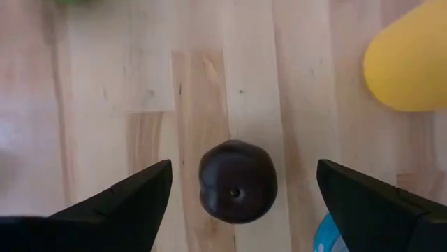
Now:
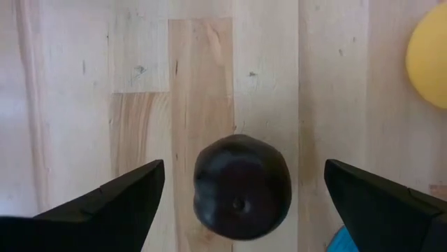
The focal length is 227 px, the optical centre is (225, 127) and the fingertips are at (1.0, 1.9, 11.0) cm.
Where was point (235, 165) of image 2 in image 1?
[231, 163]
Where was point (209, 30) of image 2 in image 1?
[204, 58]
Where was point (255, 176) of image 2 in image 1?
[246, 169]
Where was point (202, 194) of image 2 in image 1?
[206, 188]
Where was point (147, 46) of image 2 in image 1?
[156, 74]
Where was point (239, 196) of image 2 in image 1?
[235, 185]
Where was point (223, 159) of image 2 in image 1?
[222, 159]
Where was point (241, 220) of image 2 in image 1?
[237, 204]
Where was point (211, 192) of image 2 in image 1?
[213, 185]
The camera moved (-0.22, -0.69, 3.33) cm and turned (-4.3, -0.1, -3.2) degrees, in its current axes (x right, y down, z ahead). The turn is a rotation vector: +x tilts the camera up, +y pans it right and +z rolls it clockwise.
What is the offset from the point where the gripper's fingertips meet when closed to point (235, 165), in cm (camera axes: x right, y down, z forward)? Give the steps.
In image 1: (231, 163)
Lens distortion: small
Corrected for the turn = (231, 163) rotated by (4.3, 0.1, 3.2) degrees = (230, 146)
Disparity in y = 146 − 165 = -19 px
Pixels from centre = 146 − 127 = 19 px
Depth = (focal length × move down − pixels from centre × move ahead) / disparity = (227 × (-0.69) − 19 × 3.33) / (-19) = (-156.63 − 63.27) / (-19) = -219.9 / (-19) = 11.6 cm
Right of the camera = (x − centre x) × depth / focal length = (235 − 225) × 11.6 / 227 = 0.5 cm
Down from the camera = (y − centre y) × depth / focal length = (165 − 127) × 11.6 / 227 = 1.9 cm
Offset = (right, down, depth) − fingertips = (0.5, 1.9, 11.6) − (1.0, 1.9, 11.0) = (-0.5, 0.0, 0.6) cm
Would the fingertips close on that exact spot? maybe
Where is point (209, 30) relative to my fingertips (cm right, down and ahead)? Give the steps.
In image 1: (204, 58)
Lens distortion: small
Corrected for the turn = (204, 58) rotated by (4.3, 0.1, 3.2) degrees = (208, 38)
Disparity in y = 38 − 30 = 8 px, too small to triangulate
Depth by eye ≈ 14.9 cm
Right of the camera = (x − centre x) × depth / focal length = (209 − 225) × 14.9 / 227 = -1.1 cm
Down from the camera = (y − centre y) × depth / focal length = (30 − 127) × 14.9 / 227 = -6.4 cm
Offset = (right, down, depth) − fingertips = (-1.1, -6.4, 14.9) − (1.0, 1.9, 11.0) = (-2.1, -8.3, 3.9) cm
Would the fingertips close on that exact spot? no
